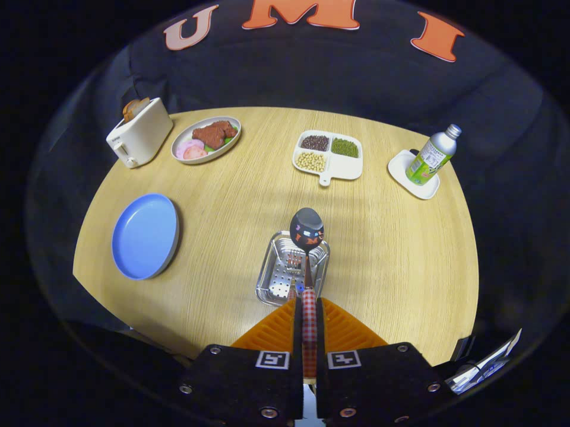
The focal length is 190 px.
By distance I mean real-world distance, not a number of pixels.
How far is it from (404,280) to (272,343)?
308 mm

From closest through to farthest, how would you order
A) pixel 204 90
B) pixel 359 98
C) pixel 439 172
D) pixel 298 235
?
pixel 298 235 < pixel 439 172 < pixel 359 98 < pixel 204 90

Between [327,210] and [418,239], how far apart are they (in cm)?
19.9

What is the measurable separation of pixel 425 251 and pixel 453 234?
0.346 feet

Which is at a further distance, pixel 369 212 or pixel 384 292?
pixel 369 212

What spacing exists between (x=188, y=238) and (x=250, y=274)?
151 millimetres

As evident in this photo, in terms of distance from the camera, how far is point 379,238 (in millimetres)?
324

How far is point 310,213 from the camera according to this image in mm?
203

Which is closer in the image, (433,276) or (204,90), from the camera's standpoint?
(433,276)

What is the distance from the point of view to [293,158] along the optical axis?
15.86 inches

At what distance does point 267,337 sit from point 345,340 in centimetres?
4.1

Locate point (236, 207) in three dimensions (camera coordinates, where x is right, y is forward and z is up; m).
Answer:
(-0.096, 0.371, 0.013)

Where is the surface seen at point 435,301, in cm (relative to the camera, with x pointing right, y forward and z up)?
(28.5, 25.3, -19.6)

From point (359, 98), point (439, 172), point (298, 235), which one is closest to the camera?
point (298, 235)

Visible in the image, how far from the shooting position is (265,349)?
0.073m

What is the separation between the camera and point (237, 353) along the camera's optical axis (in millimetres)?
62

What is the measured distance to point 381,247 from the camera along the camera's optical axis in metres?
0.316

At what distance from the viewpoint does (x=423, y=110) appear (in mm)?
435

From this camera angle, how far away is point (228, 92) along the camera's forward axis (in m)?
0.583

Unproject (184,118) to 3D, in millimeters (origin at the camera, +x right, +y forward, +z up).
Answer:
(-383, 567, 403)

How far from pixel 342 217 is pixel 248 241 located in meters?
0.179

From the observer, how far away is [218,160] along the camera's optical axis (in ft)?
1.434

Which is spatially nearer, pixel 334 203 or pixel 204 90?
pixel 334 203
